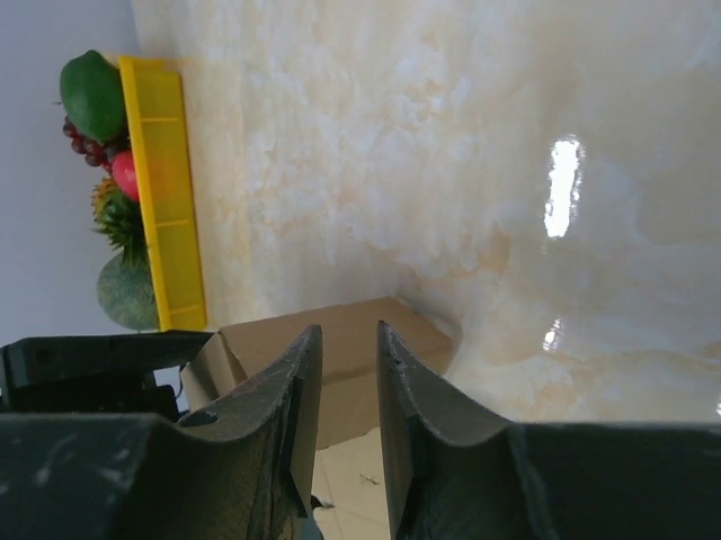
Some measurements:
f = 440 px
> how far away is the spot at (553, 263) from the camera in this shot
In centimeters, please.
15.6 centimeters
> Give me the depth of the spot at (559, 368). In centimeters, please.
16.3 centimeters
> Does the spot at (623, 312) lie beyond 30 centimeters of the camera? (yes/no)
No
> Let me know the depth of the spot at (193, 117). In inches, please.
19.3 inches
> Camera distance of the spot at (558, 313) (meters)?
0.159 meters
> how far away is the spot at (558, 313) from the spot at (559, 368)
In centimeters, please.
2.1 centimeters
